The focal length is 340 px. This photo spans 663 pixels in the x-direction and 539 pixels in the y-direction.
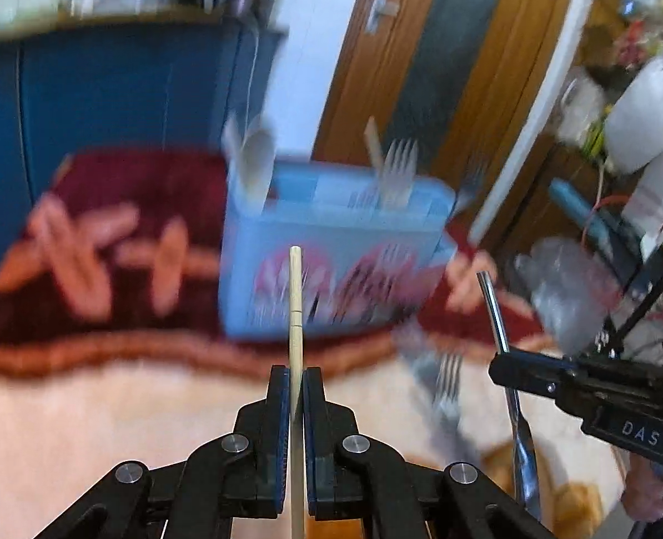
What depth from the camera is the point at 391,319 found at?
30.5 centimetres

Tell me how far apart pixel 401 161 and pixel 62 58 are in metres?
0.639

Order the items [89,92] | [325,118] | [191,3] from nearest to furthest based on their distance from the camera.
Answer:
1. [89,92]
2. [191,3]
3. [325,118]

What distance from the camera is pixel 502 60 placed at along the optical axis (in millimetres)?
1136

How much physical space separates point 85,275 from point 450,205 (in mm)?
323

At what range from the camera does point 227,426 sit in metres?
0.185

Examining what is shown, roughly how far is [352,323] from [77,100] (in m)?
0.687

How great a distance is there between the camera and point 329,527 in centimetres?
15.7

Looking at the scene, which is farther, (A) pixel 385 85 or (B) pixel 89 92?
(A) pixel 385 85

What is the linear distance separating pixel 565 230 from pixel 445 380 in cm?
74.1

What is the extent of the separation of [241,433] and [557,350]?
0.418 metres

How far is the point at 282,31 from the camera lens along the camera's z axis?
1.280m

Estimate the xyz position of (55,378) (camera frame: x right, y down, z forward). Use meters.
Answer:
(-0.177, 0.069, 0.160)

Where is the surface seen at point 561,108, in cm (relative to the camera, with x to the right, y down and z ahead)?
(91.1, -63.2, 101.1)

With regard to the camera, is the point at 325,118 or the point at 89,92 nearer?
the point at 89,92

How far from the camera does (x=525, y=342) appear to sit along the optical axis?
34.6cm

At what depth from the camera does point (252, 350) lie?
0.772 feet

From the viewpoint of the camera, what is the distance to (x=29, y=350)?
164 mm

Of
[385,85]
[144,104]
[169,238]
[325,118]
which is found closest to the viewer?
[169,238]

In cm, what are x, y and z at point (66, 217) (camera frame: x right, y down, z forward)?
(-26.4, -5.7, 26.8)

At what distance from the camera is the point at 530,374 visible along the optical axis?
169 millimetres

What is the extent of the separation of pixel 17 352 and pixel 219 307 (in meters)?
0.165
